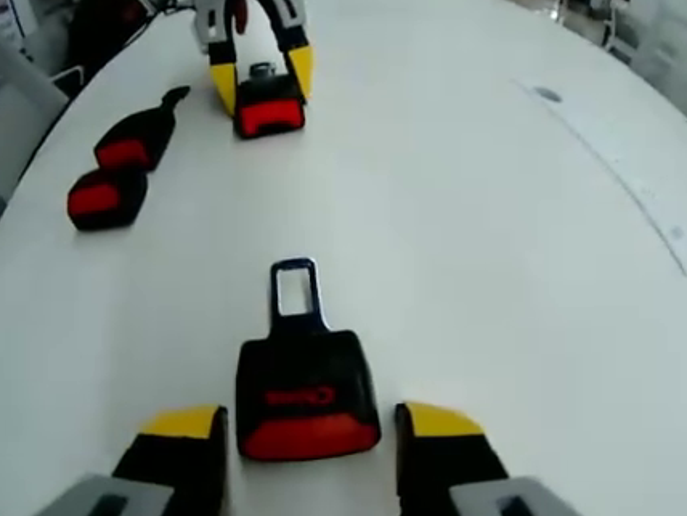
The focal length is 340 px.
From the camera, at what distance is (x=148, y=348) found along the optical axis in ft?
0.460

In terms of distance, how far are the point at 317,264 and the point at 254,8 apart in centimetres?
69.8

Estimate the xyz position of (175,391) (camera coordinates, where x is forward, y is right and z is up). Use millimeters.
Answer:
(129, -73, -60)

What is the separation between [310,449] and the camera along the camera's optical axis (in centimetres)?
9.8

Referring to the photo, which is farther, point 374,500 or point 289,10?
point 289,10

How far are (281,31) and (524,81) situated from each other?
297 millimetres

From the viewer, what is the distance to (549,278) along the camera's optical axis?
0.169 meters

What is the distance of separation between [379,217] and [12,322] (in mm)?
251

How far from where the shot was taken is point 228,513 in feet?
0.327

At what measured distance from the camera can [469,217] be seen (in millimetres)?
194

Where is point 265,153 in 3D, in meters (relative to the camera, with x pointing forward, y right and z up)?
(0.228, -0.054, 0.075)

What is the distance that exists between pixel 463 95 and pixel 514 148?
88 mm

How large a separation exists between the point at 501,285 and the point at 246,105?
20.2 centimetres

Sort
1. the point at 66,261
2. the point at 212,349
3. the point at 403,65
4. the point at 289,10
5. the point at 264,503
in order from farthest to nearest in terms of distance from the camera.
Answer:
the point at 403,65
the point at 289,10
the point at 66,261
the point at 212,349
the point at 264,503

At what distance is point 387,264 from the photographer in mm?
173

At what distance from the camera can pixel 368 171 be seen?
0.708 feet

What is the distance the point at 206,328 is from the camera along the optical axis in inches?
5.86

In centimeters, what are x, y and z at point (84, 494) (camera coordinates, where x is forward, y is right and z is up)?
(4.2, -5.2, -5.1)

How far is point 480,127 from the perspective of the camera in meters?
0.256

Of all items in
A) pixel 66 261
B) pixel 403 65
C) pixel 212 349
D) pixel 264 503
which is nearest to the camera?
pixel 264 503

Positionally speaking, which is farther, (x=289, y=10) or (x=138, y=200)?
(x=289, y=10)

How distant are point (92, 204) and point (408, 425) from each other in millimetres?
209

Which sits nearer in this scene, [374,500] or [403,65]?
[374,500]
